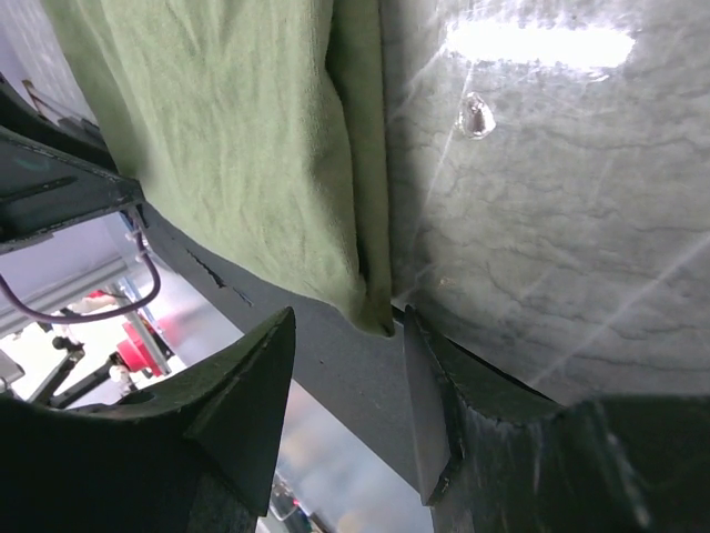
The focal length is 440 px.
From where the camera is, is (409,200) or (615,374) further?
(409,200)

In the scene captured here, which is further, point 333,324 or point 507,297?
point 333,324

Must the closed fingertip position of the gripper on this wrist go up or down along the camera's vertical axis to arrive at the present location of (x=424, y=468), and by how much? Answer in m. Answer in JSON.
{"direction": "down", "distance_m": 0.030}

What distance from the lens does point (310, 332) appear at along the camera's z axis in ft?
0.732

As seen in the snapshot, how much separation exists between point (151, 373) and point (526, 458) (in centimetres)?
153.5

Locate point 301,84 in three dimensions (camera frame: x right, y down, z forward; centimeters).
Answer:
(-1.5, -4.4, 10.6)

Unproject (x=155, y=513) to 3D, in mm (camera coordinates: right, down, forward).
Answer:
(-29, 35, 60)

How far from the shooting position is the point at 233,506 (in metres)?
0.084

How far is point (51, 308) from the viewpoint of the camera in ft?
2.328

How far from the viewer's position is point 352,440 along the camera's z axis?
0.262 meters

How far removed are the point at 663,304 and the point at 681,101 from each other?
3.7 cm

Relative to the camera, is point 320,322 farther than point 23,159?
No

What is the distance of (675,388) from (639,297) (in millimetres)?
21

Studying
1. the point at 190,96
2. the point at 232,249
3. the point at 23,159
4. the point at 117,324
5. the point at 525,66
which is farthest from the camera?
the point at 117,324

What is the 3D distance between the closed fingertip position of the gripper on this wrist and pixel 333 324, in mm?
49

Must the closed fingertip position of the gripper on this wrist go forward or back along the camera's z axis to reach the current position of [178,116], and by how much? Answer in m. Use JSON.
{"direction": "forward", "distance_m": 0.019}

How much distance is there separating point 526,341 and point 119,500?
93 millimetres

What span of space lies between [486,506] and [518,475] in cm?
1.5

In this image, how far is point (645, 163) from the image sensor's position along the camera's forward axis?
0.070m

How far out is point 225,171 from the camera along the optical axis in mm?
162

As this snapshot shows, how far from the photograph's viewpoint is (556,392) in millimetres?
113

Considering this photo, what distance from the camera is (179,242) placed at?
1.113 ft

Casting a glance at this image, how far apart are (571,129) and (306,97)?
2.41 inches

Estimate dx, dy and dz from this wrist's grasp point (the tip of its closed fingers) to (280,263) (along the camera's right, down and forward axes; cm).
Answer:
(-2.5, -1.9, 0.8)

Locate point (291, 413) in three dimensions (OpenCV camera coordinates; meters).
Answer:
(-0.059, 0.122, 0.355)

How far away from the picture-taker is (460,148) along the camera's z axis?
96 mm

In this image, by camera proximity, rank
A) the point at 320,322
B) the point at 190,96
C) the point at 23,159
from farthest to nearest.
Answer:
1. the point at 23,159
2. the point at 320,322
3. the point at 190,96
